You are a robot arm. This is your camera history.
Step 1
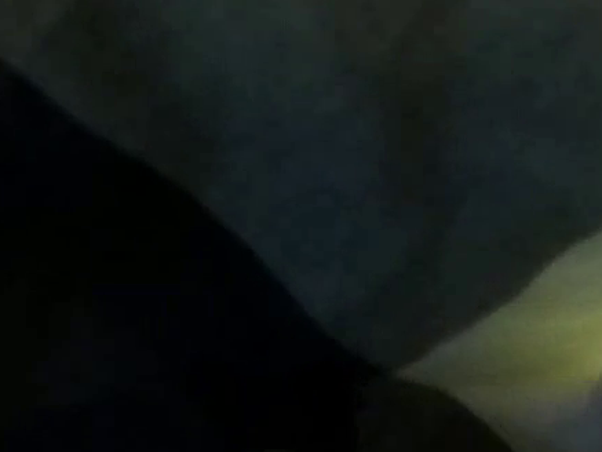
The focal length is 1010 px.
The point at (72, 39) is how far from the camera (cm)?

13.5 centimetres or so.

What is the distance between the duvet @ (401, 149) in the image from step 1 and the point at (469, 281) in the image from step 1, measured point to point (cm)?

Estimated: 2.5 centimetres.

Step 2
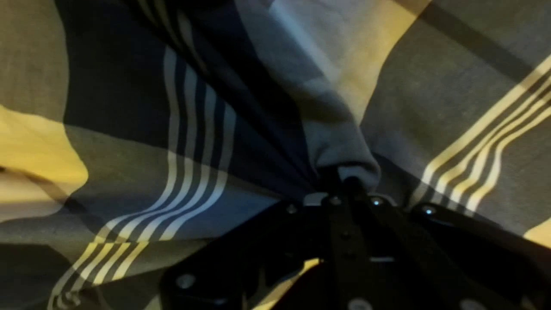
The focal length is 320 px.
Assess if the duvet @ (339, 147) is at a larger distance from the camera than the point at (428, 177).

No.

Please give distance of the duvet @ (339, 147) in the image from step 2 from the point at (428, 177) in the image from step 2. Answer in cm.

Around 6.0 centimetres.

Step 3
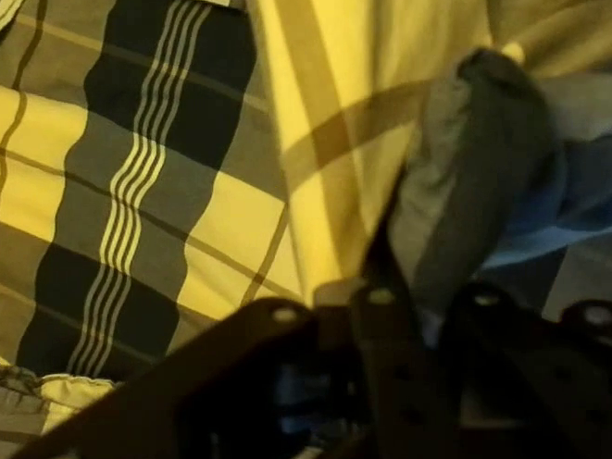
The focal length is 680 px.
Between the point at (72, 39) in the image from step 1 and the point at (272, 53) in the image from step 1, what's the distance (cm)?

It comes to 2.6 centimetres.

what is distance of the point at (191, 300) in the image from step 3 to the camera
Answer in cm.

The point at (191, 300) in the image from step 3 sits about 66.2 centimetres away.

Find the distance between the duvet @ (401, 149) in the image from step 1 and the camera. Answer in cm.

Depth: 14.6 centimetres.

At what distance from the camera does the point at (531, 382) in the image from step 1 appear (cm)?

Around 16.6 centimetres.

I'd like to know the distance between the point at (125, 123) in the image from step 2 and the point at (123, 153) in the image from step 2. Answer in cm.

roughly 1.5 centimetres

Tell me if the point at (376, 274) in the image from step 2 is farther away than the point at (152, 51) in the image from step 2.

No.

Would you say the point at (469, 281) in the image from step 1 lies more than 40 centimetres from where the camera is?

No.

